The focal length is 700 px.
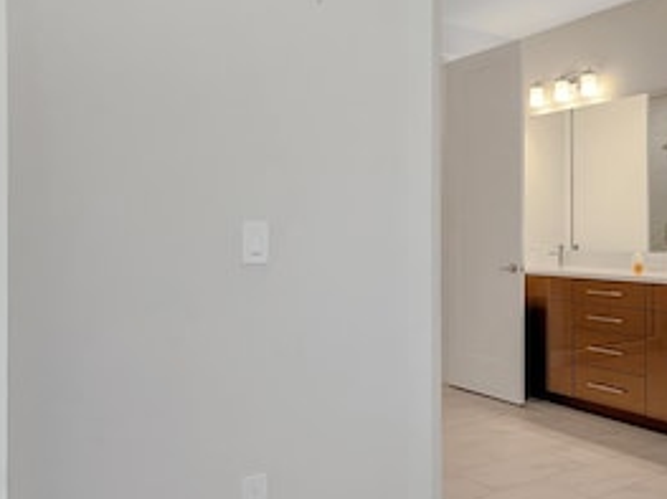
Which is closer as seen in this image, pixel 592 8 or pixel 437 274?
pixel 437 274

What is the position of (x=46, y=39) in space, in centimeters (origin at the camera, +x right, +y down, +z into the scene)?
(-66, -50, 173)

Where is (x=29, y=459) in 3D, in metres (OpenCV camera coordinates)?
(-0.68, 0.47, 1.75)

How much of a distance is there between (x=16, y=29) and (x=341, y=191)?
0.93m

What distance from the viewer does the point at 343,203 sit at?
2145 mm

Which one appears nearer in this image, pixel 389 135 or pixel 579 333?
pixel 389 135

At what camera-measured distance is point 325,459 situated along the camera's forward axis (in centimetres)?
215

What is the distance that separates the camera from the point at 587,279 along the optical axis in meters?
4.00

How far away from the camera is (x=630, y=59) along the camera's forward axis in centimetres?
426

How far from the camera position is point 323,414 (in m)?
2.14

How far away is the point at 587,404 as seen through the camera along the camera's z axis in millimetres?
4085

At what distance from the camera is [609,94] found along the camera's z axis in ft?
14.5

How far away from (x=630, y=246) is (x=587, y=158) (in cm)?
70

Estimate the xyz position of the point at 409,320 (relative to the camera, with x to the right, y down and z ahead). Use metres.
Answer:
(0.26, 0.22, 2.26)

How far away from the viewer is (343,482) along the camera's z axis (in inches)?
85.5

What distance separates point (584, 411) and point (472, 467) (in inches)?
48.7

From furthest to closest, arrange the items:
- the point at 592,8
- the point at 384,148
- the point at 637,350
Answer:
the point at 592,8
the point at 637,350
the point at 384,148

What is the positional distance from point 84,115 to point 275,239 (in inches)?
23.1

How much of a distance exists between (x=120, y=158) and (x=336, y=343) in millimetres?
809

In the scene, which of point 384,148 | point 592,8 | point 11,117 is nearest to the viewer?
point 11,117

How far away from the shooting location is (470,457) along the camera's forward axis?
3387 millimetres

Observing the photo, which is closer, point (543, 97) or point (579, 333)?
point (579, 333)

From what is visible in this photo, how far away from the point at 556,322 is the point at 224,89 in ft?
9.97
